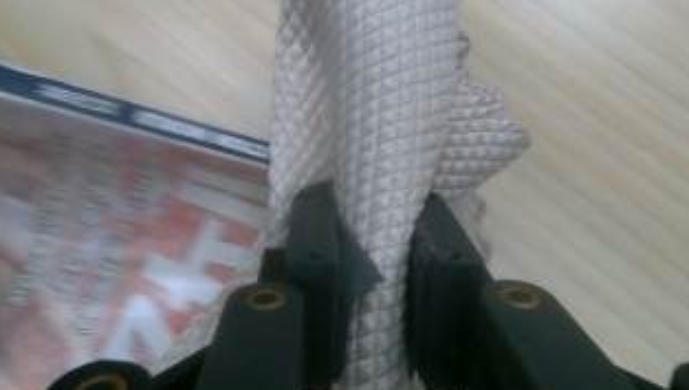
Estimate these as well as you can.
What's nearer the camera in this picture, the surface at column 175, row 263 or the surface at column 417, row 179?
the surface at column 417, row 179

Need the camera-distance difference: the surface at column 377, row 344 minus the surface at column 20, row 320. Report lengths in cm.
-4.0 centimeters

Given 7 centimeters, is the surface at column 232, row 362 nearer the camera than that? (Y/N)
Y

